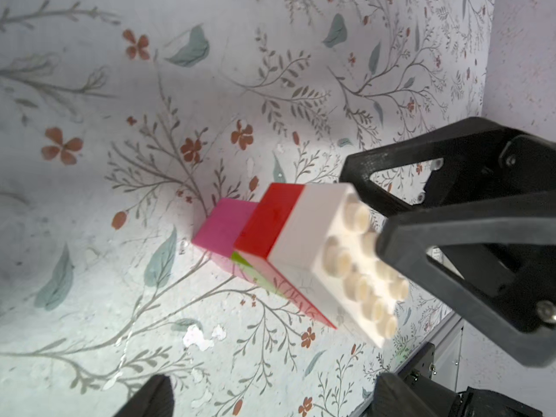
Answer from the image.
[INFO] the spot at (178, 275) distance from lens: 15 cm
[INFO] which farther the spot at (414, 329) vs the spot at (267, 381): The spot at (414, 329)
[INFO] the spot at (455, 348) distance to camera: 59 cm
